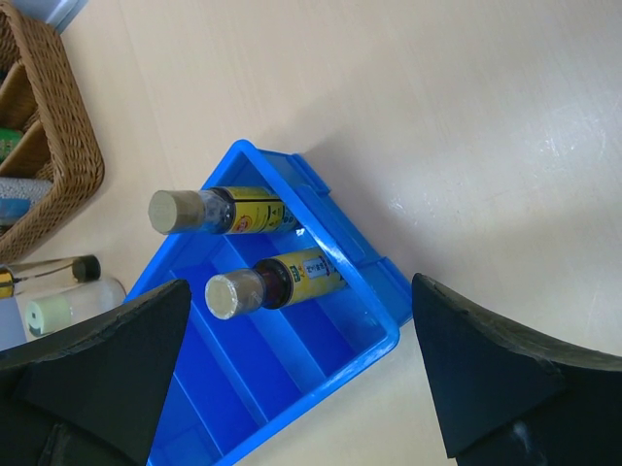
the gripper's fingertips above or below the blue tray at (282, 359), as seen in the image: above
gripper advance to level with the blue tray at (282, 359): 7.8 cm
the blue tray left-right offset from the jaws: 2.6 cm left
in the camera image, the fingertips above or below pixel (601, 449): above
